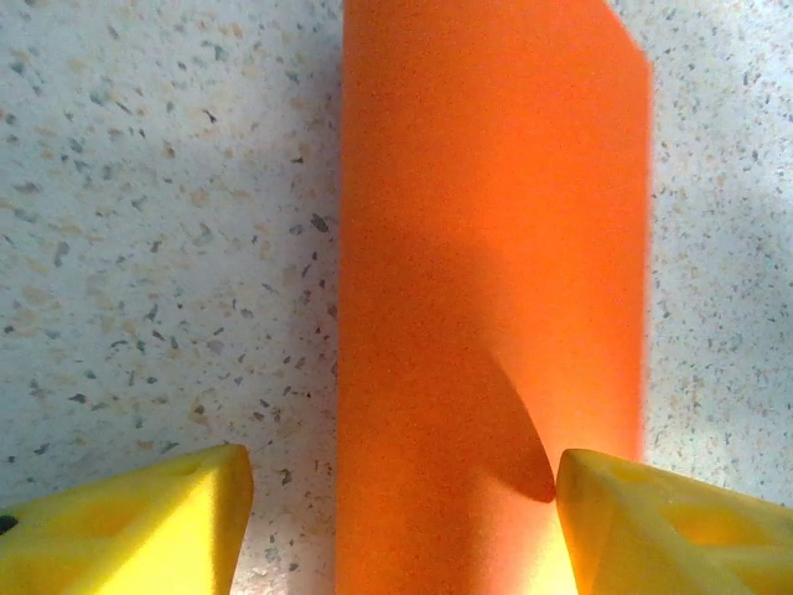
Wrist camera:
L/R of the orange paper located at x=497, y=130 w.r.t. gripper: Right.
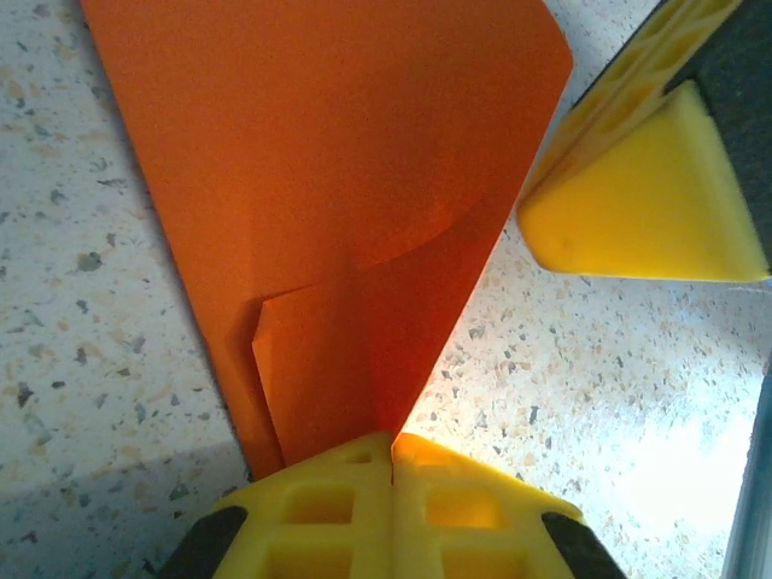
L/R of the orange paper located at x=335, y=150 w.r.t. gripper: Left.
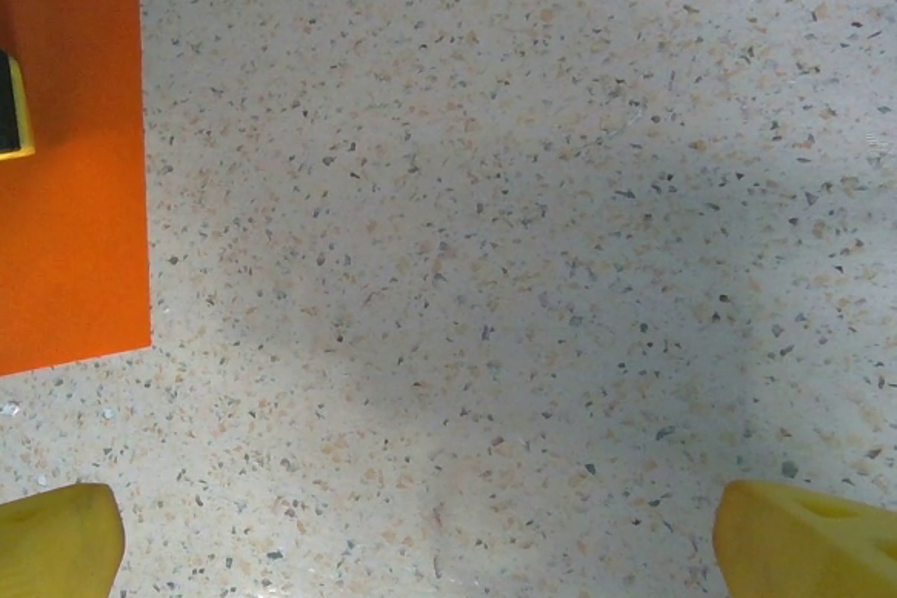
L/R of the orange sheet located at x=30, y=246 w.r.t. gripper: Left.
